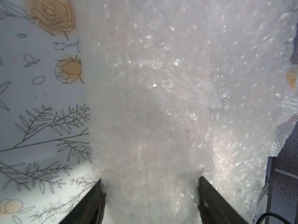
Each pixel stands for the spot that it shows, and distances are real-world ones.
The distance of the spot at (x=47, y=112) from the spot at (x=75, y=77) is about 32 mm.
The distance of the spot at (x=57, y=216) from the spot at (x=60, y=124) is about 72 mm.
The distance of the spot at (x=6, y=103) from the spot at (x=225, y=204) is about 145 mm.
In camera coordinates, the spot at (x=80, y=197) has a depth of 114 mm.
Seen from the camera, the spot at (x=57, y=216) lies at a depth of 105 mm.
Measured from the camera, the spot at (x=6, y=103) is 82 mm away.
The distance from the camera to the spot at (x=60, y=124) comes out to 100 mm.
